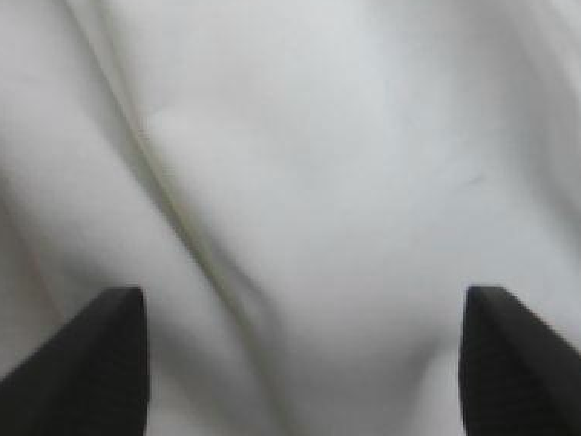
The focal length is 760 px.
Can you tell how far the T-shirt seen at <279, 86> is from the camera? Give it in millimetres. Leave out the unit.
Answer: 142
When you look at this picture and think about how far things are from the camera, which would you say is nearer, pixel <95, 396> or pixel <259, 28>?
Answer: pixel <95, 396>
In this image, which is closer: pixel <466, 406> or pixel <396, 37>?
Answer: pixel <466, 406>
